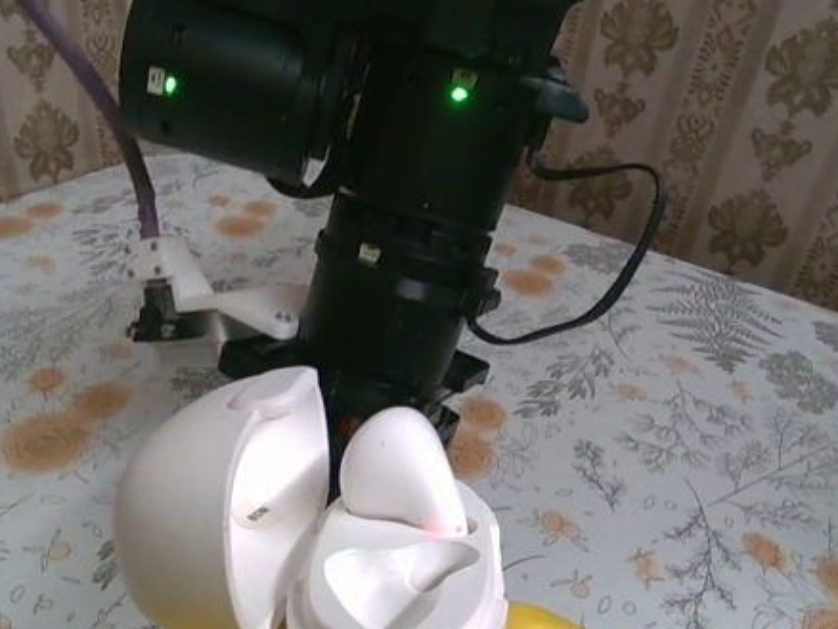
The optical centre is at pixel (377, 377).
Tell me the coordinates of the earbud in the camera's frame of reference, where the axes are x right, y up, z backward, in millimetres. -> (2, -11, -82)
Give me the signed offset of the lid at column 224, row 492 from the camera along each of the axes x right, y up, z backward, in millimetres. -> (-13, -9, -61)
